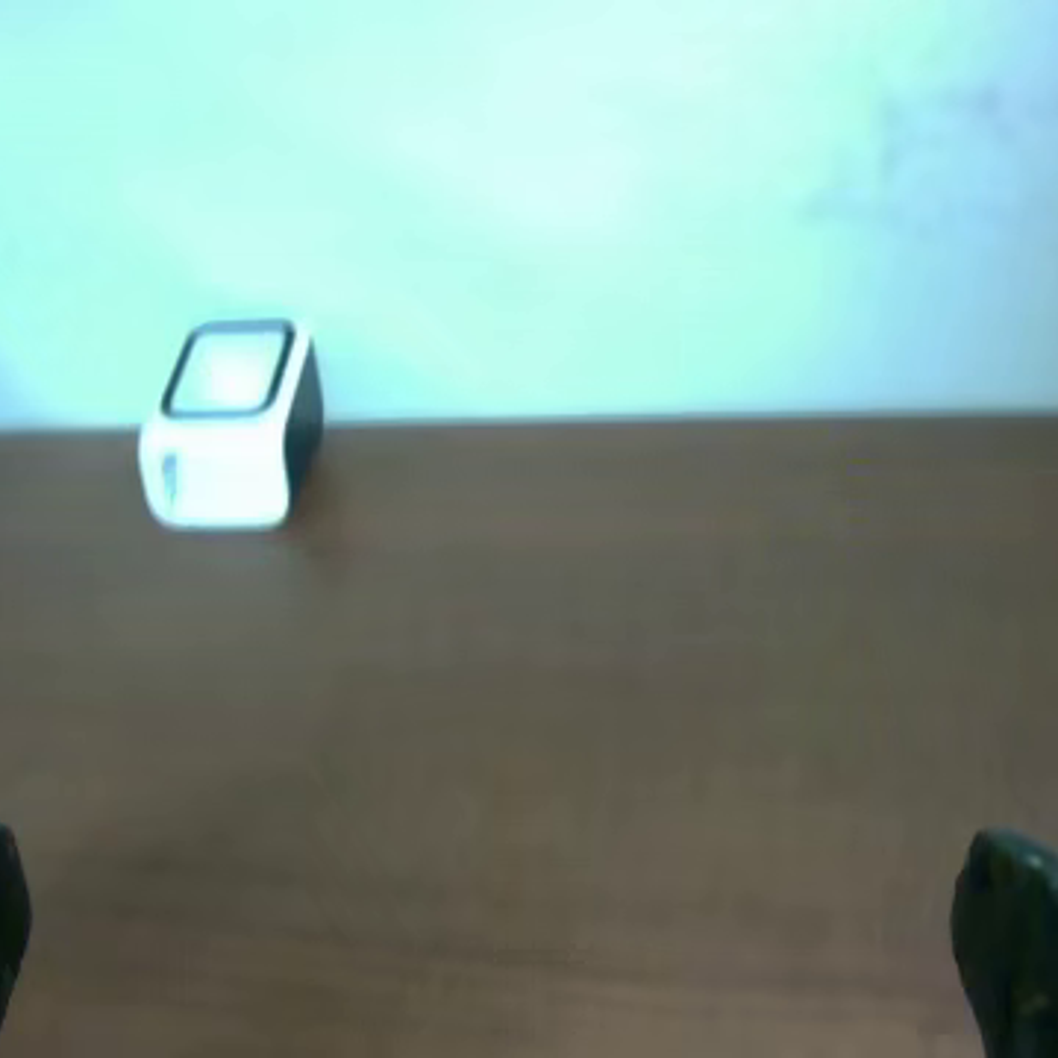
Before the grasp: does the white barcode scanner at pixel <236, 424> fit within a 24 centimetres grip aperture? Yes.
